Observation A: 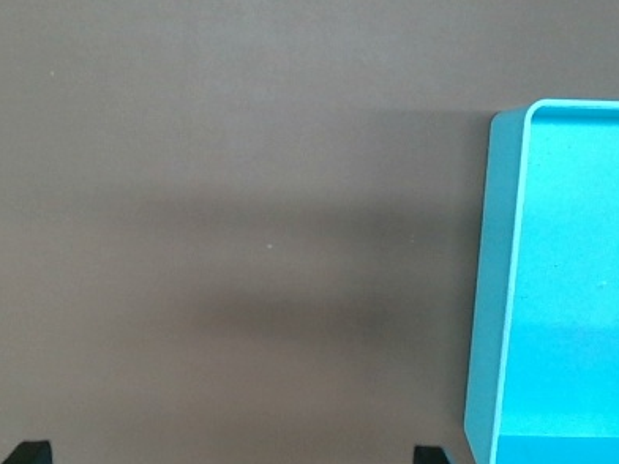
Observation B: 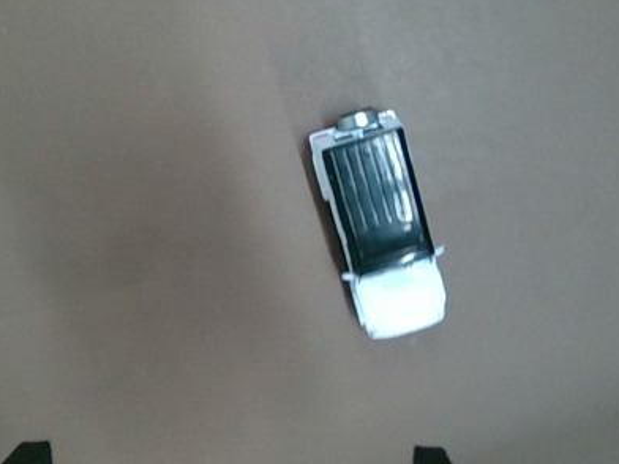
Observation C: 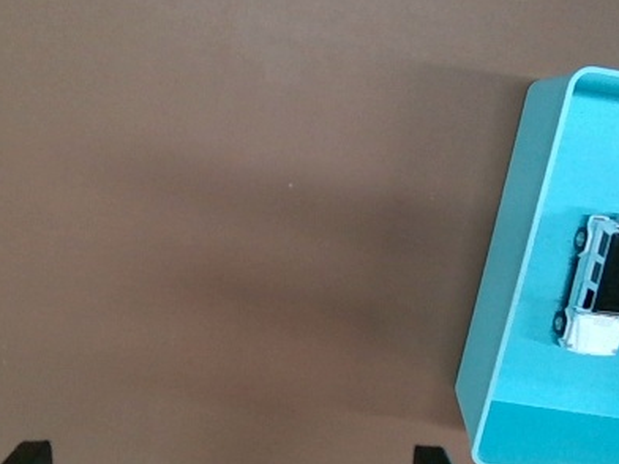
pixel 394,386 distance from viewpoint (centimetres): 59.6
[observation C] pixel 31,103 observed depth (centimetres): 52.4
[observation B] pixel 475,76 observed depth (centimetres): 36.0
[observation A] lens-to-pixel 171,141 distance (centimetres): 52.3
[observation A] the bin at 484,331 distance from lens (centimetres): 51.9
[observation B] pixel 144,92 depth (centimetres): 35.2
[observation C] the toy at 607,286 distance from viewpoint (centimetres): 51.5
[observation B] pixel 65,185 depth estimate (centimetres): 35.9
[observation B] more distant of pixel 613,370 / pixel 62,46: pixel 613,370
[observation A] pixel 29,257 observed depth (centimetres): 53.8
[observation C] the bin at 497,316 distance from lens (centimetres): 50.3
